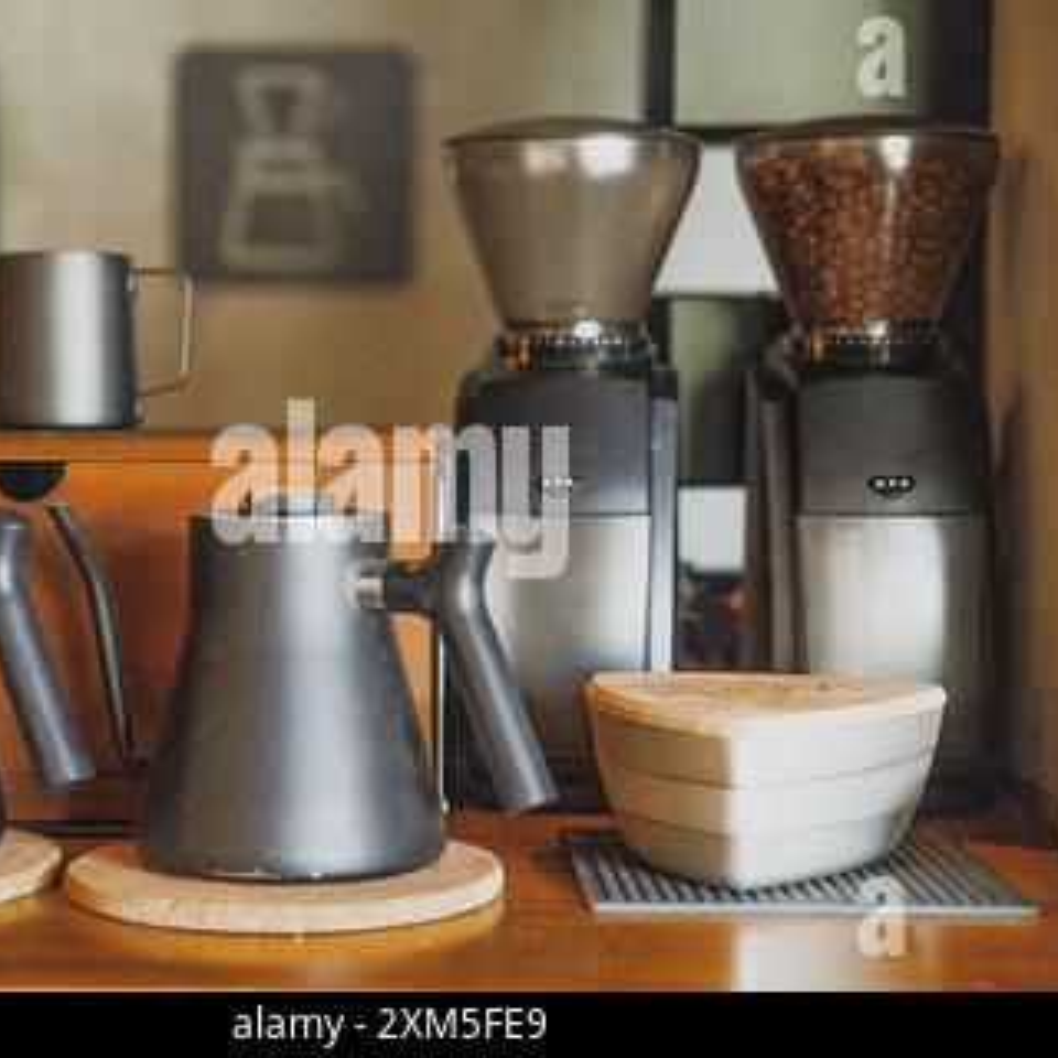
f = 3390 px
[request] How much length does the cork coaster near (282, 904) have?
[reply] 0.19 m
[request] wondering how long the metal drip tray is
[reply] 0.21 m
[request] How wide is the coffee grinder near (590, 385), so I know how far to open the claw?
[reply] 0.11 m
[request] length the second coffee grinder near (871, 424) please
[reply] 0.35 m
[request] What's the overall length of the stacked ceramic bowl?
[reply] 0.15 m
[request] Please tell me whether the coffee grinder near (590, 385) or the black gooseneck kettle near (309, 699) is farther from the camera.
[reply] the coffee grinder
